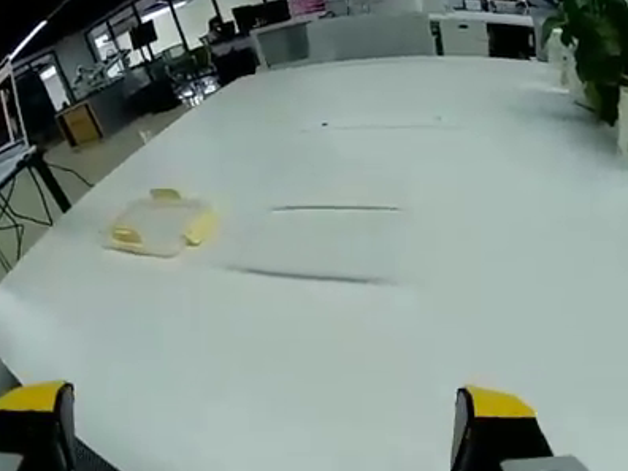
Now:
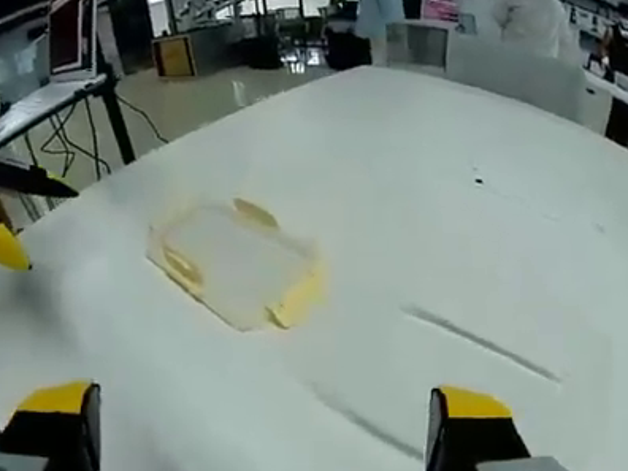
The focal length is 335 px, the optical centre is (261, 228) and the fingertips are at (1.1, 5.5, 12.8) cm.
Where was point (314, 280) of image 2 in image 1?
[211, 213]
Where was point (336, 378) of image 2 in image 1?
[234, 255]
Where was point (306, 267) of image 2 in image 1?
[202, 208]
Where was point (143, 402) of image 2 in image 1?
[111, 327]
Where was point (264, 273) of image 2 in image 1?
[177, 222]
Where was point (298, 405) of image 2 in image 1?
[213, 277]
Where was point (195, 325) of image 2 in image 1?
[141, 265]
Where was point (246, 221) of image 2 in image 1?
[159, 202]
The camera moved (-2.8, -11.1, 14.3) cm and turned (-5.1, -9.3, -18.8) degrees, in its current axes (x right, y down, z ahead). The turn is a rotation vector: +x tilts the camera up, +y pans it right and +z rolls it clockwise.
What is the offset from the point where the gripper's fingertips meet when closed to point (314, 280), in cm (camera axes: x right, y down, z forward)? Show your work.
Same point in image 1: (211, 213)
Lens distortion: small
Without the rotation = (211, 213) rotated by (5.1, 9.3, 18.8) degrees = (277, 177)
Disparity in y = 177 − 280 = -103 px
Pixels from centre = 177 − 228 = -51 px
Depth = (focal length × move down − pixels from centre × move ahead) ÷ disparity = (335 × (-11.1) − (-51) × 14.3) ÷ (-103) = (-3718.5 − (-729.3)) ÷ (-103) = -2989.2 ÷ (-103) = 29.0 cm
Right of the camera = (x − centre x) × depth ÷ focal length = (314 − 261) × 29.0 ÷ 335 = 4.6 cm
Down from the camera = (y − centre y) × depth ÷ focal length = (280 − 228) × 29.0 ÷ 335 = 4.5 cm
Offset = (right, down, depth) − fingertips = (4.6, 4.5, 29.0) − (1.1, 5.5, 12.8) = (3.5, -1.0, 16.2) cm
Between the fingers? no
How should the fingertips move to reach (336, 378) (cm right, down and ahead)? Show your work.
Same point in image 1: (234, 255)
Lens distortion: too large to triangulate
Estimated depth ≈ 21.8 cm
Right of the camera ≈ 5.4 cm
Down from the camera ≈ 10.7 cm
Offset = (right, down, depth) − fingertips = (5.4, 10.7, 21.8) − (1.1, 5.5, 12.8) = (4.3, 5.2, 9.0) cm
Between the fingers? no
